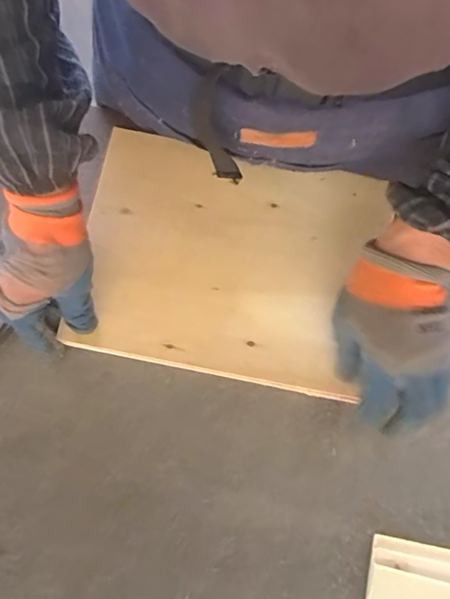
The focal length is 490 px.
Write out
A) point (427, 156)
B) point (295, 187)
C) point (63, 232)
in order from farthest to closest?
point (295, 187) > point (427, 156) > point (63, 232)

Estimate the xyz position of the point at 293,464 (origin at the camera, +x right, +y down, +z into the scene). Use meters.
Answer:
(0.065, 0.156, 0.466)

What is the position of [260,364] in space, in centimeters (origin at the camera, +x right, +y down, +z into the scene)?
(3.4, 6.1, 46.1)

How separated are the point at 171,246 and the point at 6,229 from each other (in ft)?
0.499

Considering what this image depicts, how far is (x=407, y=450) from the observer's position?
0.459 metres

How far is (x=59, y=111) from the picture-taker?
0.348m

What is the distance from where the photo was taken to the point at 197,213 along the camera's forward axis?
1.643ft

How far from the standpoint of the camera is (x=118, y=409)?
0.472 metres

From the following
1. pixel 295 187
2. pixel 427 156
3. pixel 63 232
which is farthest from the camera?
pixel 295 187

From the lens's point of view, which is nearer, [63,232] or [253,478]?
[63,232]

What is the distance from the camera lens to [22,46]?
1.074ft

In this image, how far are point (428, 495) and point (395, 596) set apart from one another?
0.092 m

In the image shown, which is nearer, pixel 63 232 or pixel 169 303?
pixel 63 232

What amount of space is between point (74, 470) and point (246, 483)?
0.161 metres

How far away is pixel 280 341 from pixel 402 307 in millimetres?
122

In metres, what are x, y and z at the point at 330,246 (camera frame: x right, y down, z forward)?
(0.106, -0.053, 0.491)

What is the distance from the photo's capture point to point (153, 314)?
0.473 meters

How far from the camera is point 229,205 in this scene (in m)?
0.502

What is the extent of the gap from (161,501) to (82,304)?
19.5 centimetres

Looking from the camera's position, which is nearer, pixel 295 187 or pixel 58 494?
pixel 58 494

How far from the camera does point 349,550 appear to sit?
45.1 centimetres

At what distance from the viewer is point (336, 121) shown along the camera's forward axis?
369 millimetres

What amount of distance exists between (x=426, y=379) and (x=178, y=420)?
22.7 centimetres
